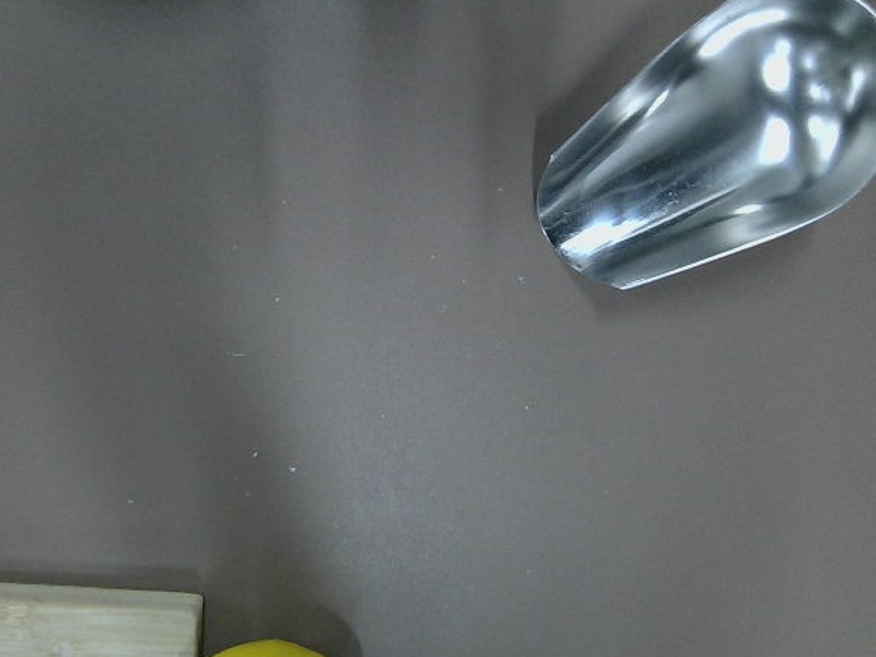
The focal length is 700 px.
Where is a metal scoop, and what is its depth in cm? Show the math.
Pixel: (740, 137)
Opposite edges: (661, 55), (786, 231)
Apparent span = sqrt((786 - 661)^2 + (231 - 55)^2) = 216 px
Actual span: about 9.5 cm
Depth = focal length * actual span / apparent span = 700 * 9.5 / 216 = 30.8 cm
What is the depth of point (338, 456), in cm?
34.7
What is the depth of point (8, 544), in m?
0.345
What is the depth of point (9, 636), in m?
0.336
